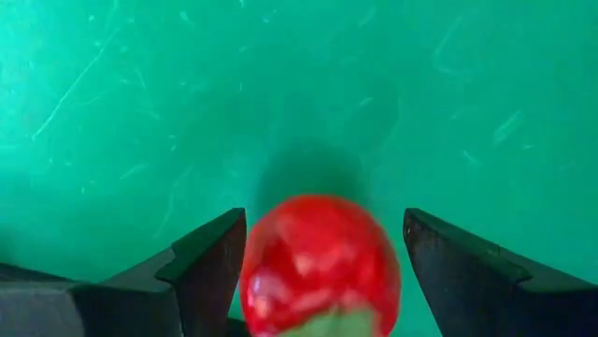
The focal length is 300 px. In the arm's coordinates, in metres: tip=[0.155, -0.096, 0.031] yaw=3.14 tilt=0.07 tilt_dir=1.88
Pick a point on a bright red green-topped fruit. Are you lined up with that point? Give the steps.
Bright red green-topped fruit: pixel (318, 267)
Spot straight below the gripper: (323, 194)
Error right in the picture ≈ -0.004 m
Error up in the picture ≈ -0.016 m
Picture right, in the arm's axes = (cos(yaw), sin(yaw)) = (cos(3.14), sin(3.14)) = (-1.000, 0.002)
Picture up, in the arm's axes = (-sin(yaw), cos(yaw)) = (-0.002, -1.000)
Move = error right × picture right + error up × picture up = -0.004 × (-1.000, 0.002) + (-0.016) × (-0.002, -1.000) = (0.004, 0.016) m
Target = tip + move = (0.155, -0.096) + (0.004, 0.016) = (0.159, -0.080) m
Distance to move = √(0.004² + 0.016²) = 0.016 m
Lined up (within 0.02 m)? 0.016 < 0.02, so yes
